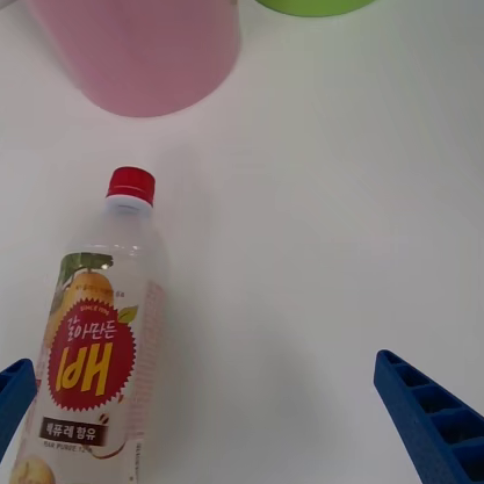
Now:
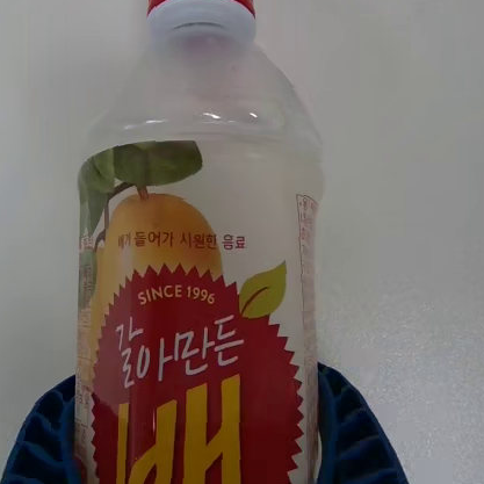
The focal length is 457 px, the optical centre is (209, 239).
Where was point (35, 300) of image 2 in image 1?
[13, 329]
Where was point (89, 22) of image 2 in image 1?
[49, 186]
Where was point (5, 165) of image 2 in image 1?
[1, 261]
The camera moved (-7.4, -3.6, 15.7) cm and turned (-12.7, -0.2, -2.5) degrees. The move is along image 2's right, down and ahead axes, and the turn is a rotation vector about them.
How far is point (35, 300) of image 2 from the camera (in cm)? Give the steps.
Same point in image 1: (13, 329)
Lens distortion: small
Without the rotation = (13, 329) rotated by (12.7, 0.2, 2.5) degrees = (17, 218)
Disparity in y = 218 − 300 = -82 px
Pixels from centre = 218 − 239 = -21 px
Depth = (focal length × move down − pixels from centre × move ahead) ÷ disparity = (457 × (-3.6) − (-21) × 15.7) ÷ (-82) = (-1645.2 − (-329.7)) ÷ (-82) = -1315.5 ÷ (-82) = 16.0 cm
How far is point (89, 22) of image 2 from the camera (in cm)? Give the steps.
Same point in image 1: (49, 186)
Lens distortion: small
Without the rotation = (49, 186) rotated by (12.7, 0.2, 2.5) degrees = (47, 72)
Disparity in y = 72 − 22 = 50 px
Pixels from centre = 72 − 239 = -167 px
Depth = (focal length × move down − pixels from centre × move ahead) ÷ disparity = (457 × (-3.6) − (-167) × 15.7) ÷ 50 = (-1645.2 − (-2621.9)) ÷ 50 = 976.7 ÷ 50 = 19.5 cm
